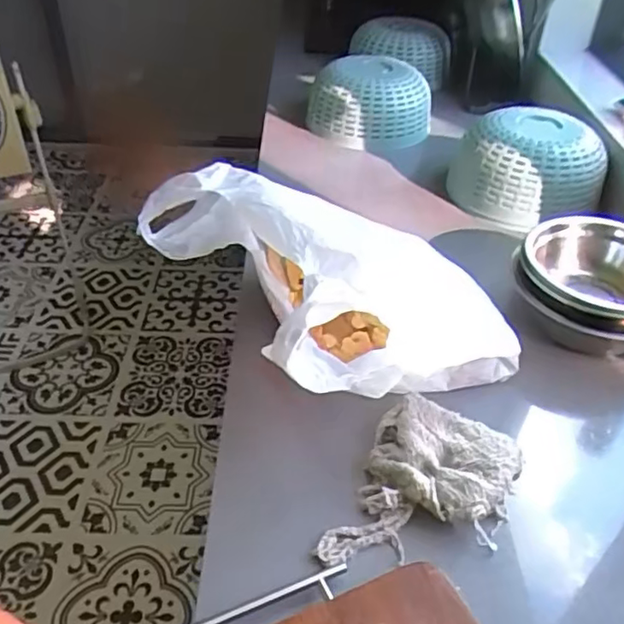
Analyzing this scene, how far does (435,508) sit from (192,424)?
1204 millimetres

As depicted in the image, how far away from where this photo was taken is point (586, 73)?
4.164ft

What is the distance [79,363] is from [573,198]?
1.449m

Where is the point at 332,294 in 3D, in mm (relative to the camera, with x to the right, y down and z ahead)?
(14, -13, 445)

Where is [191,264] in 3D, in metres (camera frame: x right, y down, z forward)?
(-0.421, -0.166, 2.162)

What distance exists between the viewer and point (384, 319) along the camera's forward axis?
49.7cm

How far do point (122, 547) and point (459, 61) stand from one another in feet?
4.237

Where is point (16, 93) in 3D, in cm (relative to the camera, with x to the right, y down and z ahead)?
(-72.3, -53.4, 151.1)

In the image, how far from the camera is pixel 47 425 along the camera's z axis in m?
1.660

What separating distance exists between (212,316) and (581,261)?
135.1 cm

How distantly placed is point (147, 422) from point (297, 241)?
1252 millimetres

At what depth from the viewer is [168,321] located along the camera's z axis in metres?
1.952

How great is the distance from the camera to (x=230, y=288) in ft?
6.890

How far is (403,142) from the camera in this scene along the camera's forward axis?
3.716 feet

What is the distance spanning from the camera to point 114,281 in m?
2.125

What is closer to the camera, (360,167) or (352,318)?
(352,318)

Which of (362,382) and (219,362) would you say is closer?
(362,382)

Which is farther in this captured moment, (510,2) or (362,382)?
(510,2)

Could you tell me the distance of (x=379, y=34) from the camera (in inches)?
50.83

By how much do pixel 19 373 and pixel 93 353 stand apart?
210 mm

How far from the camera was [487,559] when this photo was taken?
54.0 cm

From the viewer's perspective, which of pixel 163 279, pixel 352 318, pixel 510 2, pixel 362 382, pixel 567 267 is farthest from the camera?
pixel 163 279

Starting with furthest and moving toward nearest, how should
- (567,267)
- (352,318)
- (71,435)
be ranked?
(71,435) > (567,267) > (352,318)
